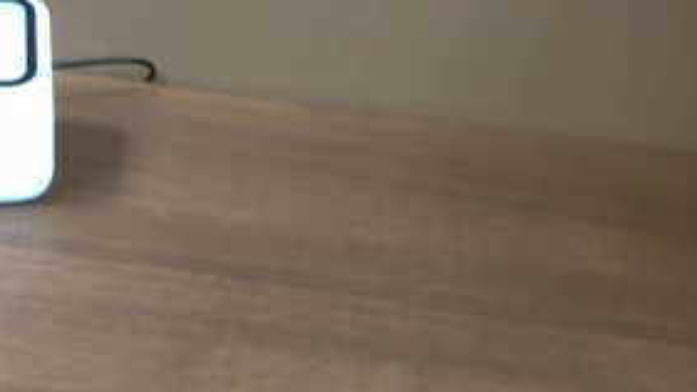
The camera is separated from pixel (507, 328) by 428 mm.
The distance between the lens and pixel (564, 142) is 644 mm.
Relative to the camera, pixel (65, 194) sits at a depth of 475 mm.
